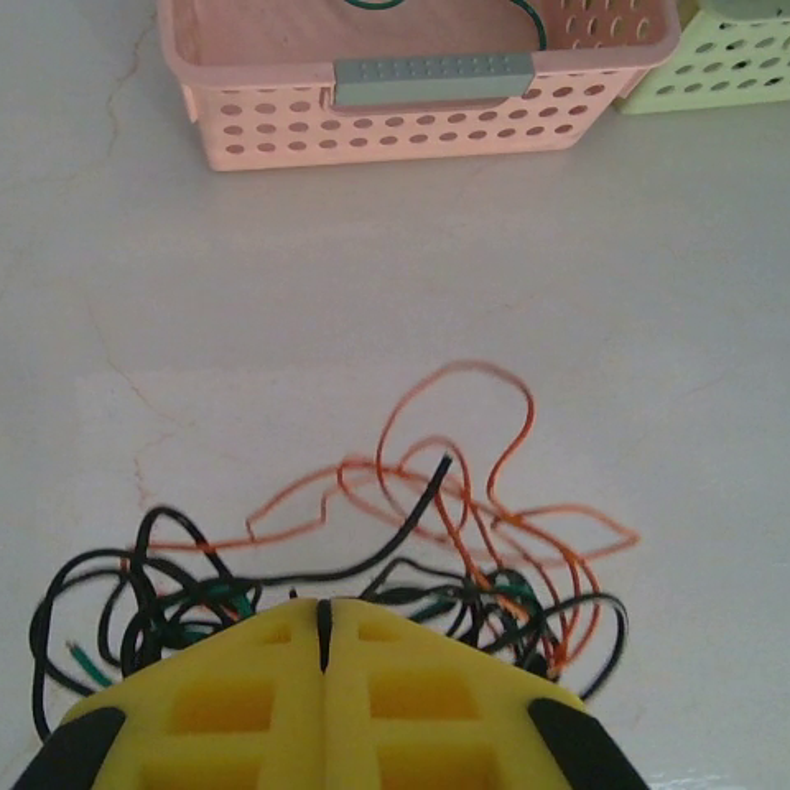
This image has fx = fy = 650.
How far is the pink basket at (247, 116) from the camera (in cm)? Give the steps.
Physical span ≈ 19.3 cm
Edges: (181, 85), (634, 85)
Apparent span = 634 - 181 = 453 px
Distance from the camera = focal length · physical span / apparent span = 650 · 19.3 / 453 = 27.7 cm
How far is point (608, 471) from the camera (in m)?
0.30
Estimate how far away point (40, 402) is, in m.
0.30
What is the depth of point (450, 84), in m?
0.25
